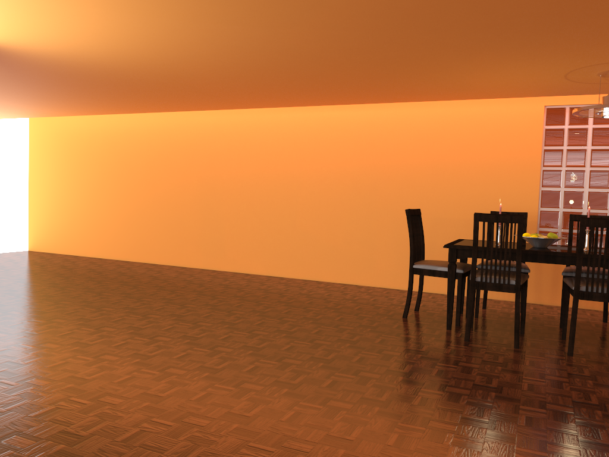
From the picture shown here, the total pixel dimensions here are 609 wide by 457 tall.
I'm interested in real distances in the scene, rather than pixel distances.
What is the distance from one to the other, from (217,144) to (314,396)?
410 cm

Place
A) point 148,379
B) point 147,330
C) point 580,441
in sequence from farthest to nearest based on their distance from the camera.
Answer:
point 147,330, point 148,379, point 580,441

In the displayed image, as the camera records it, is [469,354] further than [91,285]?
No

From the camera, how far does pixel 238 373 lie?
2532 mm

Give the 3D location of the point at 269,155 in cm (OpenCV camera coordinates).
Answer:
(-38, -78, 563)

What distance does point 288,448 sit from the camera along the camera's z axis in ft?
5.90

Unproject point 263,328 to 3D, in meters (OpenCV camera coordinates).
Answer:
(-0.26, 0.65, 3.43)

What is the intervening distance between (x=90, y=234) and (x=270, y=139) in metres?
2.81

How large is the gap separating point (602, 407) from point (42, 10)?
315 cm

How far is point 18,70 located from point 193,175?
7.80ft

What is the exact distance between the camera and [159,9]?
2.49m

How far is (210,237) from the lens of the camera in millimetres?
5975

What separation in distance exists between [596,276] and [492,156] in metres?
1.51

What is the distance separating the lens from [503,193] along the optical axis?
15.4ft

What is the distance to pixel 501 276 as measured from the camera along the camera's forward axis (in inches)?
128

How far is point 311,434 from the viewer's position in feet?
6.28

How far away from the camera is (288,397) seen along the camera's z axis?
2253 millimetres

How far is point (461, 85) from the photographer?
3.88m

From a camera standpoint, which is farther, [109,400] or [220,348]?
[220,348]

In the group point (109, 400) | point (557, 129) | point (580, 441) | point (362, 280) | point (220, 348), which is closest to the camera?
point (580, 441)

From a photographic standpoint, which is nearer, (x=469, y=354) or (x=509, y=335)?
(x=469, y=354)

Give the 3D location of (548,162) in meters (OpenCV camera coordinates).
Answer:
(2.11, -0.57, 4.55)

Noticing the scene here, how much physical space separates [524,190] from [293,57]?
252 cm
